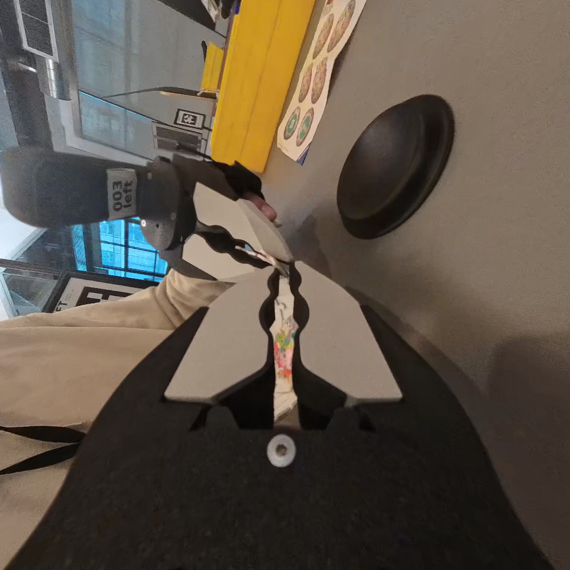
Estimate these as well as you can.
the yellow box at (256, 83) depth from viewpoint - 15.3 inches
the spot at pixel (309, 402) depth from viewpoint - 3.0 inches
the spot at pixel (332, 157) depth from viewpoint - 9.3 inches
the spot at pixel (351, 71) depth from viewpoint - 9.2 inches
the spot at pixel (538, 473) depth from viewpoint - 3.1 inches
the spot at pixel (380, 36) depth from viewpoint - 7.8 inches
